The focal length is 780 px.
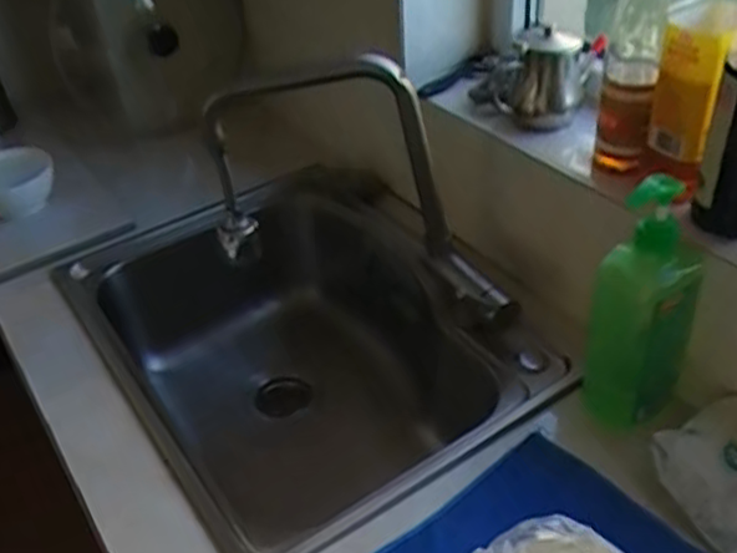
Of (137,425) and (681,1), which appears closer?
(681,1)

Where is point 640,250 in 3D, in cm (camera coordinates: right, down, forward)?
(24.6, -2.3, 70.6)

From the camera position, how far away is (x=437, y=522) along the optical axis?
0.73 meters

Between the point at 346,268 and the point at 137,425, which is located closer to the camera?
the point at 137,425

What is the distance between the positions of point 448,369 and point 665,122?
0.42 m

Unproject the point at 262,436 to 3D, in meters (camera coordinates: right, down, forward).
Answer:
(-0.144, 0.216, 1.053)

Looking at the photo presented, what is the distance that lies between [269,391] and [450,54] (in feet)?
1.81

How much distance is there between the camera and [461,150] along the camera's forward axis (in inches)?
40.13

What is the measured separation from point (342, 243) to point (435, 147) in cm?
26.5

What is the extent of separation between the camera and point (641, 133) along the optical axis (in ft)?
2.63

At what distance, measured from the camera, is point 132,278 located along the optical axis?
125.8 cm

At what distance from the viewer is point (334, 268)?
49.04 inches

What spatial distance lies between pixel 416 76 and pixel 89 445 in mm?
617

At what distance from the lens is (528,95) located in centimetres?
90.7

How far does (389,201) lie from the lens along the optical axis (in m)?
1.20

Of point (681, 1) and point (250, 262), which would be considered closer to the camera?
point (681, 1)

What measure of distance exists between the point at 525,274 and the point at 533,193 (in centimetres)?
10.3

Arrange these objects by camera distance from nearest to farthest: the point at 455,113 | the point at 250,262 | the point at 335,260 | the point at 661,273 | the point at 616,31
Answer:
the point at 661,273
the point at 616,31
the point at 455,113
the point at 335,260
the point at 250,262

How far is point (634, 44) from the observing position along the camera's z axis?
0.76m

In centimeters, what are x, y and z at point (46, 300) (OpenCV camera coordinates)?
(-43.0, 3.2, 104.1)

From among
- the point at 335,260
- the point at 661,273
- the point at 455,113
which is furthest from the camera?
the point at 335,260

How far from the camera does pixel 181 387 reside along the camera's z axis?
1.19 m

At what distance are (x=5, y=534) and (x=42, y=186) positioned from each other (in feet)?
1.94
